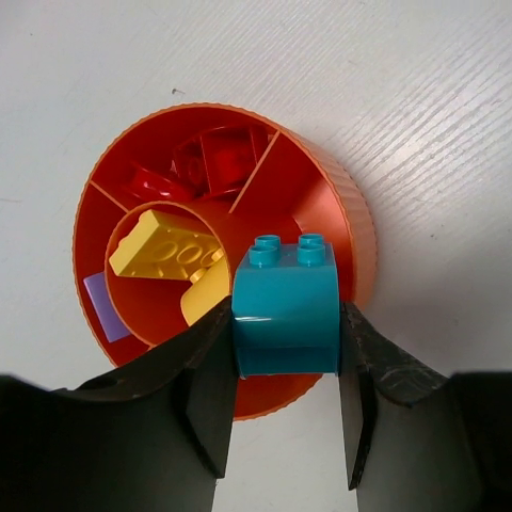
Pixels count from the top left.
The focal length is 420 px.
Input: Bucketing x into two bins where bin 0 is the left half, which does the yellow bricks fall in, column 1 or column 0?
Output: column 0
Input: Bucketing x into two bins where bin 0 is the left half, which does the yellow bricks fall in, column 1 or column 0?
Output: column 0
